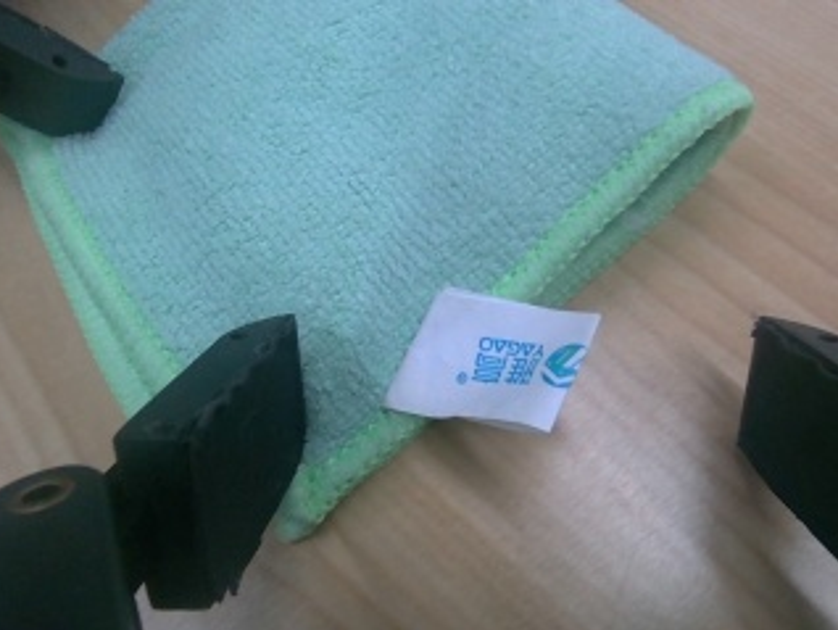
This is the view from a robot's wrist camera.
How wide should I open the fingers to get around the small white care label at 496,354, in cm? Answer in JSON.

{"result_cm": 2.6}

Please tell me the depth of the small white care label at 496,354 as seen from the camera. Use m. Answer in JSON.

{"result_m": 0.088}

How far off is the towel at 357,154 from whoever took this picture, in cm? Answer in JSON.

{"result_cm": 10.4}

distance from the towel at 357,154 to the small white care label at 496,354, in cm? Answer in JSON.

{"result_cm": 4.6}

